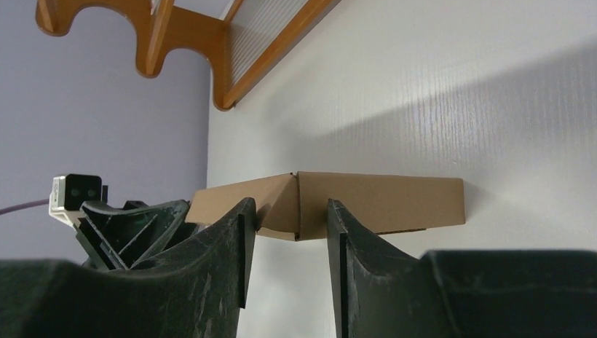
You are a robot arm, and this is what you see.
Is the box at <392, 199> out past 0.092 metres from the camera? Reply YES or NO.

YES.

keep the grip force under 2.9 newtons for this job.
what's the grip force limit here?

2.9 newtons

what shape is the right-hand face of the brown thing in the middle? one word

rectangular

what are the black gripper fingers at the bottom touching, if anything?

they look to be touching a brown cardboard box.

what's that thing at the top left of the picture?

a brown wooden frame with curvy edges

